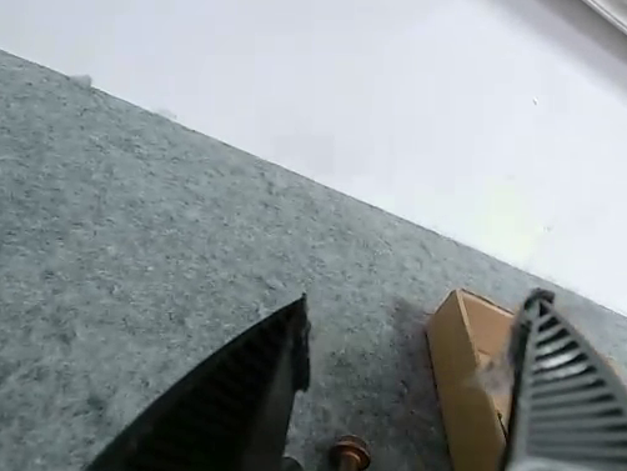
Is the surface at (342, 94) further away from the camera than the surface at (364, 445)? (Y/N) Y
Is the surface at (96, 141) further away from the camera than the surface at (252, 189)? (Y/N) N
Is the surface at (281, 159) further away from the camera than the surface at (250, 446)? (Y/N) Y
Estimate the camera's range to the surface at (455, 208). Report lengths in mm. Looks like 539mm.
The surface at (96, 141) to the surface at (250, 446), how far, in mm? roughly 326mm
